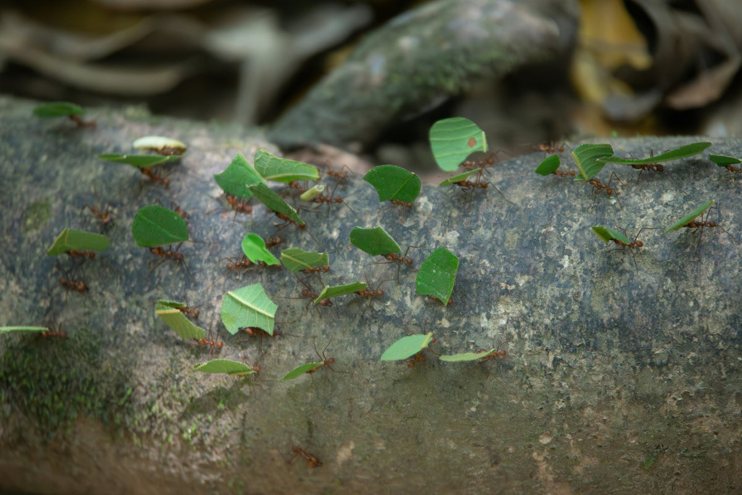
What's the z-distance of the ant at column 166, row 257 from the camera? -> 17.5 cm
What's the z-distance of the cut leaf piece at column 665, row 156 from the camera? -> 15.5 cm
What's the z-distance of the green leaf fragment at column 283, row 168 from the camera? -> 17.4 cm
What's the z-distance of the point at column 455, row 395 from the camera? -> 15.9 cm
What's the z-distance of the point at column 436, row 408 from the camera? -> 16.0 cm
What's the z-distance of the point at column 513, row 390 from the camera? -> 15.7 cm
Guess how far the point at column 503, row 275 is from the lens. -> 15.9 cm
